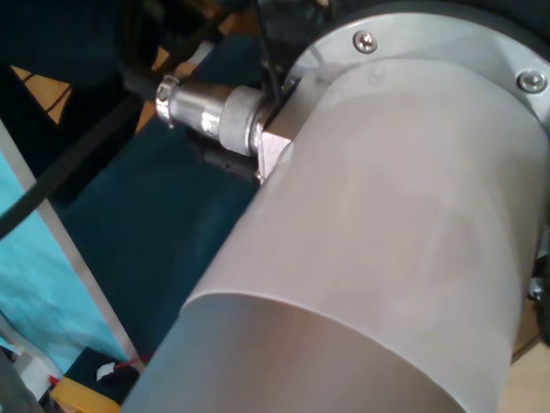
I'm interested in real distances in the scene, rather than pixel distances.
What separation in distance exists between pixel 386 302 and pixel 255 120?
0.100m

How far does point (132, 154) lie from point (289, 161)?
2.767ft

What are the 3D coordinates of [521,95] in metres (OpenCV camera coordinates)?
(0.077, -0.035, 0.190)

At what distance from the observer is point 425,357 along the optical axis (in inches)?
5.21

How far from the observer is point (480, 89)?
0.184 meters

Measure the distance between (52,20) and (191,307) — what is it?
1.902 feet

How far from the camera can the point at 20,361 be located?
761 millimetres

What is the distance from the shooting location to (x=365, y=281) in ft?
0.455

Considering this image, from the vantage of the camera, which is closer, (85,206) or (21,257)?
(21,257)

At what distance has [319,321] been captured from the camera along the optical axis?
0.431ft

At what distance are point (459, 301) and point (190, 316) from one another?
0.216 feet

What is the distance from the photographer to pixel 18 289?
2.145ft

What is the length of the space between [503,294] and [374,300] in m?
0.042

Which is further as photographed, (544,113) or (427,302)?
(544,113)

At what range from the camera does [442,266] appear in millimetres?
146

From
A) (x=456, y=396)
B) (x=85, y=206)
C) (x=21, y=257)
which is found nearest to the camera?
(x=456, y=396)

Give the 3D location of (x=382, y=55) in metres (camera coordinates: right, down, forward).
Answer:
(0.036, -0.050, 0.200)

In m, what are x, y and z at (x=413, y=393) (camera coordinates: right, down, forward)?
(0.029, 0.040, 0.127)

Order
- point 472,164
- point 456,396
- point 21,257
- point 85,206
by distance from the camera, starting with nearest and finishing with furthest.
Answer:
1. point 456,396
2. point 472,164
3. point 21,257
4. point 85,206

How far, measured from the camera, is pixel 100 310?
1.930 feet

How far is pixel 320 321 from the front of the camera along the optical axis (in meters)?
0.131

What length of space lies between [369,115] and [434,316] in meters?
0.066
